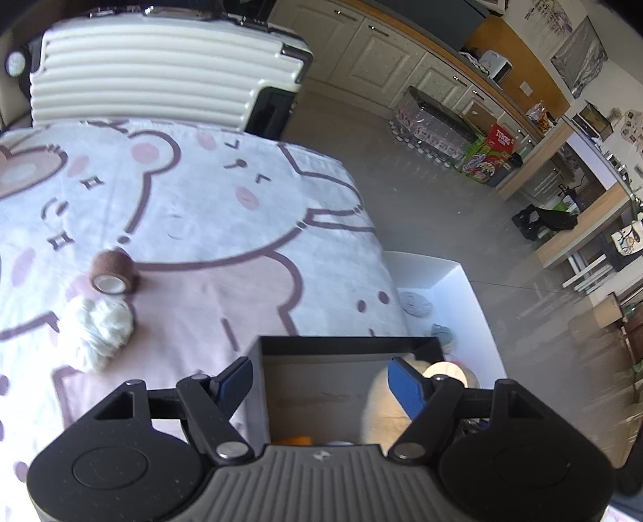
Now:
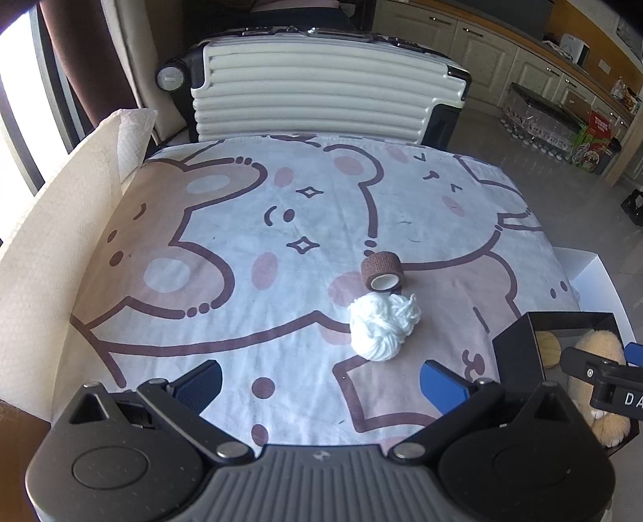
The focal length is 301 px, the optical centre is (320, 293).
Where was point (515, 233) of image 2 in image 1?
[325, 232]
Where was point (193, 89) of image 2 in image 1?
[31, 75]
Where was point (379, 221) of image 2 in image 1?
[144, 214]
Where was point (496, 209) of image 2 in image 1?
[310, 203]
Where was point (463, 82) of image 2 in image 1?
[299, 63]
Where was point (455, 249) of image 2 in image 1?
[223, 248]
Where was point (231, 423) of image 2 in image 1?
out of view
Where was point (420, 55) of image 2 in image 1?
[256, 33]
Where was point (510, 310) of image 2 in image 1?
[281, 325]
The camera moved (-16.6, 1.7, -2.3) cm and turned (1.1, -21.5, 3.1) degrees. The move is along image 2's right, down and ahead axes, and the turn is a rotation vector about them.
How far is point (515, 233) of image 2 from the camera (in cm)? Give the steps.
In image 1: (325, 232)
Lens distortion: too large to triangulate
Estimated depth ≈ 41.1 cm
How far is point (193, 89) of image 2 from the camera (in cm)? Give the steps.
In image 1: (31, 75)
Lens distortion: too large to triangulate
Estimated depth ≈ 37.8 cm
